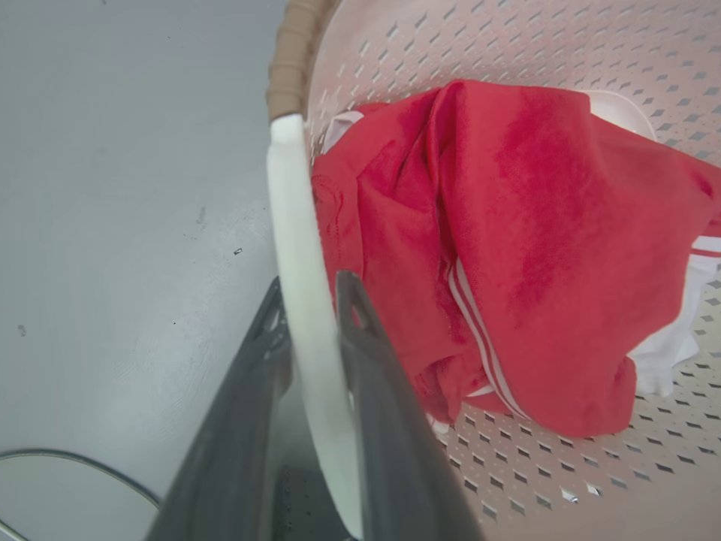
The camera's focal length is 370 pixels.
If I'm looking through this camera, how far away is the red garment at 522,249 in m? (Use not visible if it's out of view.) 0.213 m.
How far from the camera would you say the point at 178,332 is in m? 0.386 m.
